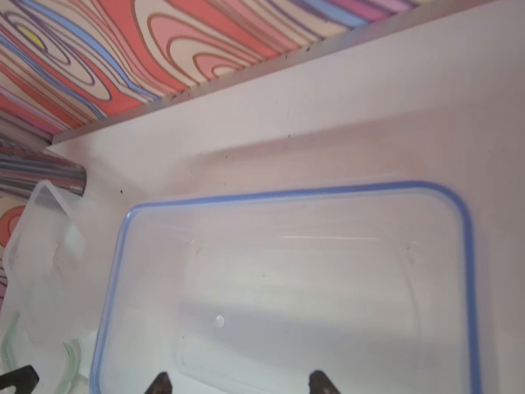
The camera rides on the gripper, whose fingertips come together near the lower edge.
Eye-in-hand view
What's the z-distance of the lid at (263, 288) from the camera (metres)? approx. 0.244 m
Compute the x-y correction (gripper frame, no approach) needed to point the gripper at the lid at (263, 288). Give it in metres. 0.021 m to the right, 0.061 m down
